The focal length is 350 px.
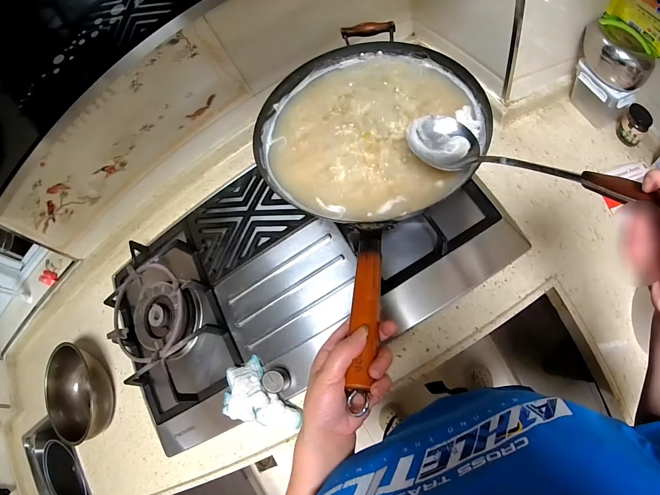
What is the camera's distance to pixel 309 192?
1.509ft

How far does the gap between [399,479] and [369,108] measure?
468mm

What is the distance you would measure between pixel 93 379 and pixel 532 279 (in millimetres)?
853

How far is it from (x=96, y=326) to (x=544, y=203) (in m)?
0.990

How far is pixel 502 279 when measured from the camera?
0.496m

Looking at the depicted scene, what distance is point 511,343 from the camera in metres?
1.110

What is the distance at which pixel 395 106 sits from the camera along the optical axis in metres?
0.472

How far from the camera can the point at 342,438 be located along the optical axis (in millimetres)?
291

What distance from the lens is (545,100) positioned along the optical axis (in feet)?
1.856

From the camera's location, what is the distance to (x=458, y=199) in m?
0.571

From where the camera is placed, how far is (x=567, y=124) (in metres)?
0.549

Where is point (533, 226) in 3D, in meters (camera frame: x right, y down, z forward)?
(0.347, -0.044, 0.516)

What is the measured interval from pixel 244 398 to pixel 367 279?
295 mm

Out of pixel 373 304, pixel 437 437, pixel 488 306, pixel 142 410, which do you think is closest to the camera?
pixel 437 437

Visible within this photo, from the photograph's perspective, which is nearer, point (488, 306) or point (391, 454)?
point (391, 454)

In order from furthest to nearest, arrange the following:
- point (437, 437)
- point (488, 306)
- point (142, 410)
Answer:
point (142, 410) → point (488, 306) → point (437, 437)

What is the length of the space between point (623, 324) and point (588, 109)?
0.441 meters

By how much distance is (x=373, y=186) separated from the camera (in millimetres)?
435

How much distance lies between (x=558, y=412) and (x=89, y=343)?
909 millimetres

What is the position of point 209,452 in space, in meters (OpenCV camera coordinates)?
(-0.224, 0.365, 0.515)

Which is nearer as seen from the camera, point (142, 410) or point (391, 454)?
point (391, 454)

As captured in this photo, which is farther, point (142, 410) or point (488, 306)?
point (142, 410)

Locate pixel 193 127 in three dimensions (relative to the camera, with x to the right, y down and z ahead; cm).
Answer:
(-27.7, -24.9, 63.4)
